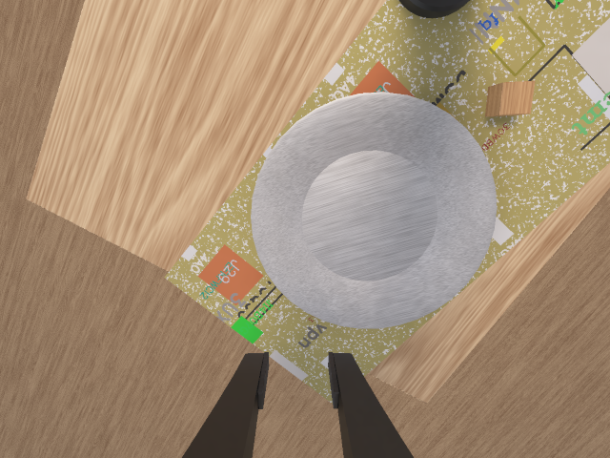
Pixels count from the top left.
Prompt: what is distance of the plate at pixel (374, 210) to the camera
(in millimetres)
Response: 364

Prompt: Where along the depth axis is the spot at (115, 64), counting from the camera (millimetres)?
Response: 338

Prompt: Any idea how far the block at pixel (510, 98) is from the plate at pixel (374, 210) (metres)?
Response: 0.166

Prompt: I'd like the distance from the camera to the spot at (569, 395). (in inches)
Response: 52.1

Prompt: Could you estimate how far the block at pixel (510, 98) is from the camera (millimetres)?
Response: 302

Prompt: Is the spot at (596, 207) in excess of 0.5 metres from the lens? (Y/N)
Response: Y

